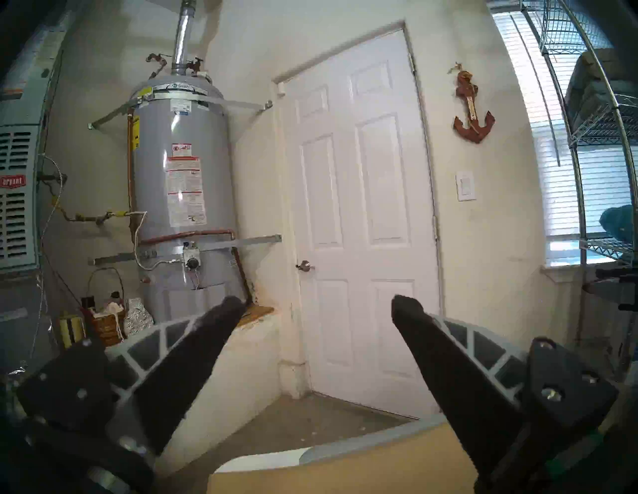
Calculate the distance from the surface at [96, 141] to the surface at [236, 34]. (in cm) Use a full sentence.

Taking depth into account, the surface at [96, 141] and the surface at [236, 34] are 129.7 cm apart.

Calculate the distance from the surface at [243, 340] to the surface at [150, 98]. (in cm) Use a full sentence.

Taking depth into account, the surface at [243, 340] and the surface at [150, 98] are 146.8 cm apart.

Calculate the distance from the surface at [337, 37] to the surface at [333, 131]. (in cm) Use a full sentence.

Taking depth into account, the surface at [337, 37] and the surface at [333, 131] are 53.0 cm apart.

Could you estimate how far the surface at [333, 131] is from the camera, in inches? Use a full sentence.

The surface at [333, 131] lies at roughly 50.7 in from the camera.

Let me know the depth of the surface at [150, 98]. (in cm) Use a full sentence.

The distance between the lens and the surface at [150, 98] is 118.2 cm.

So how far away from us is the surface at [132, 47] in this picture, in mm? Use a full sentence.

The estimated depth of the surface at [132, 47] from the camera is 1418 mm.

